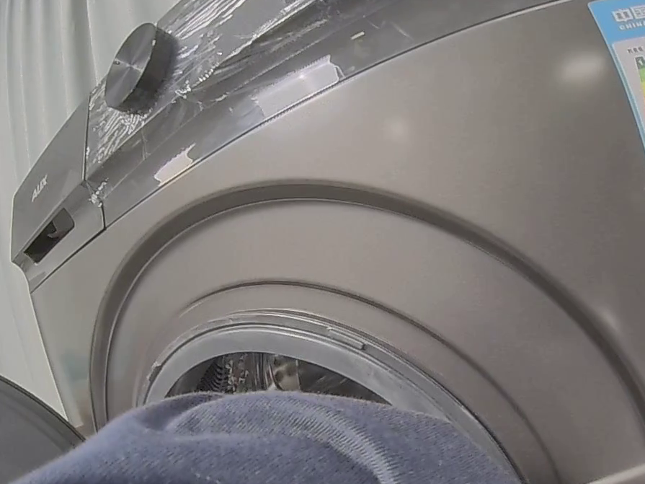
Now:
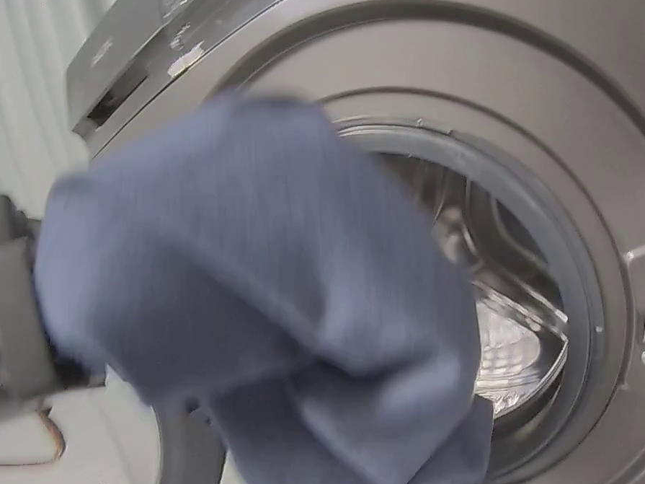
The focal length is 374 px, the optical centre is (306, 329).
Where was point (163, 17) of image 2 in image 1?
[85, 168]
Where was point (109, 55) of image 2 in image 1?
[45, 193]
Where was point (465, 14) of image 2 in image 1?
[381, 199]
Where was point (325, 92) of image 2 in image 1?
[228, 279]
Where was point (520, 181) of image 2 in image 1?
[444, 407]
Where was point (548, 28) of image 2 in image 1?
[484, 219]
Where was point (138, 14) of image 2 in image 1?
[67, 157]
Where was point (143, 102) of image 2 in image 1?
[69, 251]
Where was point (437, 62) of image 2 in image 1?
[348, 256]
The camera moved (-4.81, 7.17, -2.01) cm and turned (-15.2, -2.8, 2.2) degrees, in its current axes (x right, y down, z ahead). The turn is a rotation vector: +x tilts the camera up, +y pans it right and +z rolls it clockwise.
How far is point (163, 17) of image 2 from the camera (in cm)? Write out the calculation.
Same point in image 1: (85, 168)
Lens distortion: too large to triangulate
Depth by eye ≈ 23.0 cm
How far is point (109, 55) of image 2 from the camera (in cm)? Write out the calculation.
Same point in image 1: (45, 193)
Lens distortion: too large to triangulate
Depth by eye ≈ 28.1 cm
